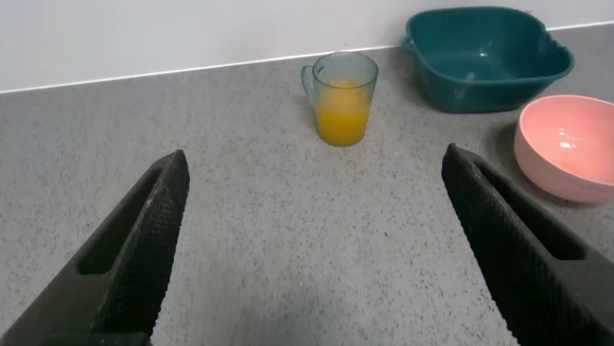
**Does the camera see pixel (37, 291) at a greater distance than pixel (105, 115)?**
Nope.

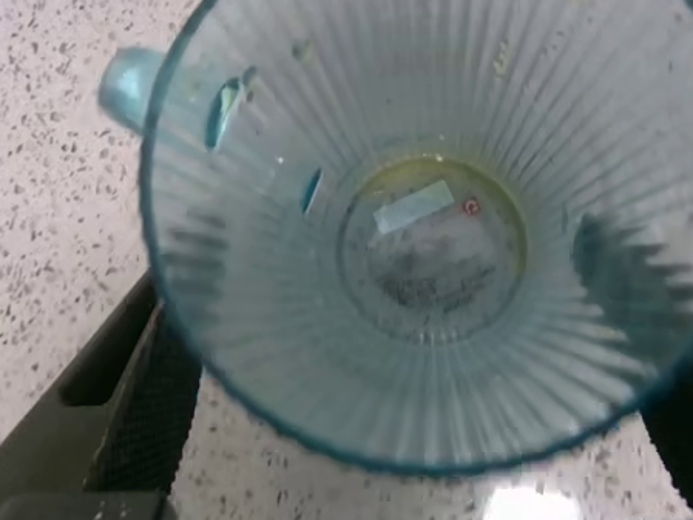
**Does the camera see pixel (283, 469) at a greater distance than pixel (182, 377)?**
Yep.

